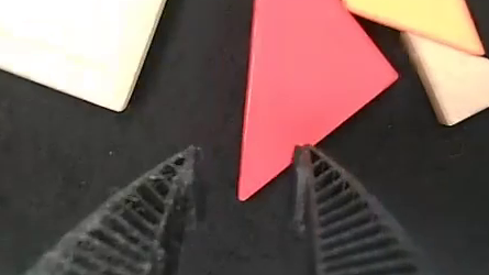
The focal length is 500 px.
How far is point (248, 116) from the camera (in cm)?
17.0
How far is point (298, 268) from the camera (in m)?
0.19
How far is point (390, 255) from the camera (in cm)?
9.3
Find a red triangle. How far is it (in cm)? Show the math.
Pixel: (319, 68)
Edge pixels: (250, 55), (392, 67)
Apparent size = sqrt((392 - 250)^2 + (67 - 55)^2) = 143 px
Actual size ≈ 4.8 cm
Depth = focal length * actual size / apparent size = 500 * 4.8 / 143 = 16.8 cm
